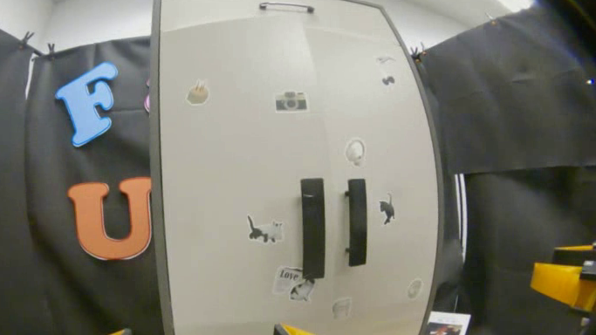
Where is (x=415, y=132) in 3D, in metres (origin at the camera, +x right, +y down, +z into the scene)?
(0.219, -0.077, 0.477)

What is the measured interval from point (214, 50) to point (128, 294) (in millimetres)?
915

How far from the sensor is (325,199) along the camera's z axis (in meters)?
0.39

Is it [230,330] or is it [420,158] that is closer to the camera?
[230,330]

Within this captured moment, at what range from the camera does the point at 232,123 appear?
1.254 ft

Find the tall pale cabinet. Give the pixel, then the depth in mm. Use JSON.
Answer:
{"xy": [249, 178], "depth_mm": 373}

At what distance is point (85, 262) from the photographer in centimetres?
69.7

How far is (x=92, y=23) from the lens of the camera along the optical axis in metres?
1.04

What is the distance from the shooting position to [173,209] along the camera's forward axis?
0.34 metres

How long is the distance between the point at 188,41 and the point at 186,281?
433mm

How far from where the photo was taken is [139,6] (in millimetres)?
1144

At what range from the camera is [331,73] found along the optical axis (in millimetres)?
440

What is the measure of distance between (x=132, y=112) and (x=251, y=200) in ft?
2.41

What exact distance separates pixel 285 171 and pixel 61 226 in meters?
0.86

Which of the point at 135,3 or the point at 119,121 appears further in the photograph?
the point at 135,3

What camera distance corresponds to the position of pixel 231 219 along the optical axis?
0.36 m

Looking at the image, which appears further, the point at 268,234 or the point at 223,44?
the point at 223,44

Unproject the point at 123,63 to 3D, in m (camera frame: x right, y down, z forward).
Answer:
(-0.602, -0.481, 0.836)
